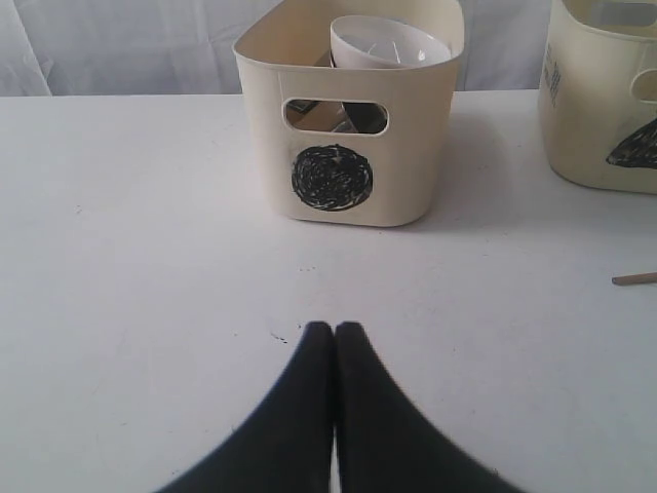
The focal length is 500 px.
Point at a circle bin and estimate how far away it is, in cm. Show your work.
Pixel: (332, 177)
Edge pixels: (247, 113), (449, 113)
Apparent size = 449 - 247 = 202 px
Physical size: about 15.6 cm
Distance from the camera = focal length * physical size / apparent size = 500 * 15.6 / 202 = 38.6 cm
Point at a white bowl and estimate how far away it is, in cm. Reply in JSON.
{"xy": [365, 41], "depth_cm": 47.9}
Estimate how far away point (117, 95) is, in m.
0.774
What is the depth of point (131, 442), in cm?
27.6
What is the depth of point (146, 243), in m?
0.428
